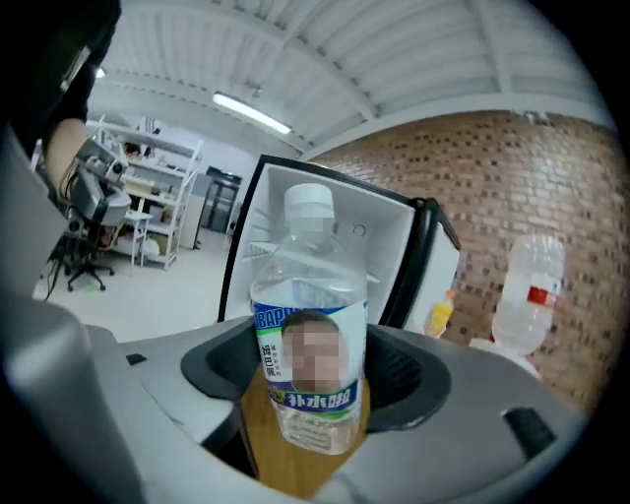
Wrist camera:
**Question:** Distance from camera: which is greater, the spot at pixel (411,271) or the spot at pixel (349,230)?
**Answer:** The spot at pixel (349,230)

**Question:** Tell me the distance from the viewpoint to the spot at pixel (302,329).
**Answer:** Approx. 6.0 centimeters

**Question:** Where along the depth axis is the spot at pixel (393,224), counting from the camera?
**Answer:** Approx. 38.8 centimeters

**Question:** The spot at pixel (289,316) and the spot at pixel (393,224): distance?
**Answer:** Approx. 41.2 centimeters

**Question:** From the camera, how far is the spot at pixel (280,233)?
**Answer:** Approx. 50.2 centimeters

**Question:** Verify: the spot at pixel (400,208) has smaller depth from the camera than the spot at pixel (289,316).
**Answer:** No

